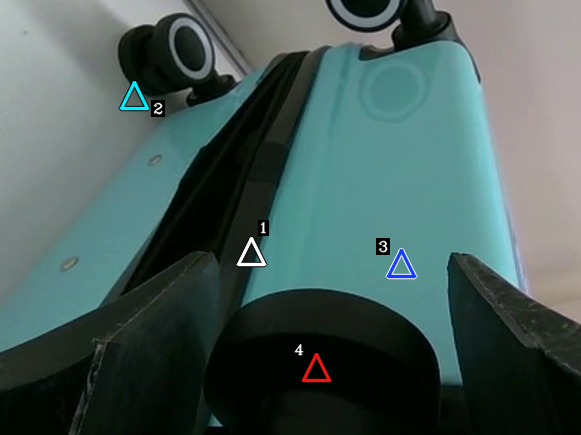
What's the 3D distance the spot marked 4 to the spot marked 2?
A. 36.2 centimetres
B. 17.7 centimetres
A.
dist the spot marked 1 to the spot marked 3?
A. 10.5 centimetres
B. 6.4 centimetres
B.
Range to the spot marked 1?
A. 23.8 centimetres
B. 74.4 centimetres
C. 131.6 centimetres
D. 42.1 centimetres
A.
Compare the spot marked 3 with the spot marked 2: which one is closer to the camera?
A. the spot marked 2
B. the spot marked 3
B.
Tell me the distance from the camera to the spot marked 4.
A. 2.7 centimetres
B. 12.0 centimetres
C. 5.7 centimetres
B.
